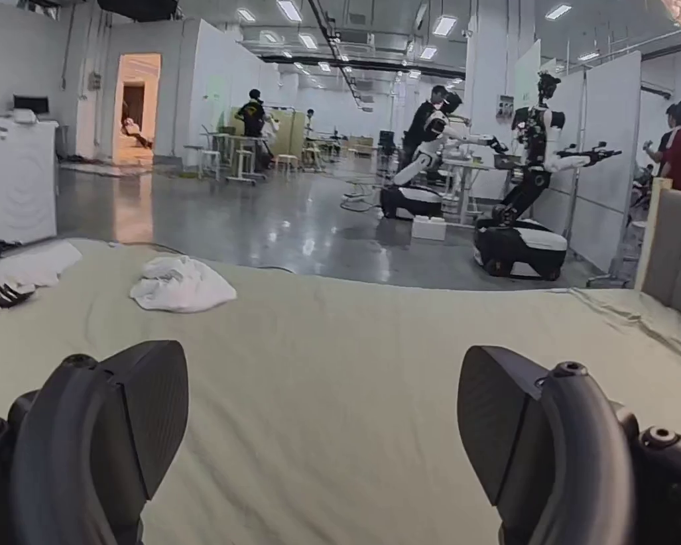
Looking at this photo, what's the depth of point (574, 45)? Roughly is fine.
5.3 m.
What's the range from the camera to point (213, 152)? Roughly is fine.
5.8 m.
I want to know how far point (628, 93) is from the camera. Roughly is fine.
2.1 m.
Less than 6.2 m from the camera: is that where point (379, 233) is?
Yes.
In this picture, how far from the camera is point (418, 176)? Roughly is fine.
4.3 m.
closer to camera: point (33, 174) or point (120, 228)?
Point (33, 174).
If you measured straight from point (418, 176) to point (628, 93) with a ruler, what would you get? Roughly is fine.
2.6 m.
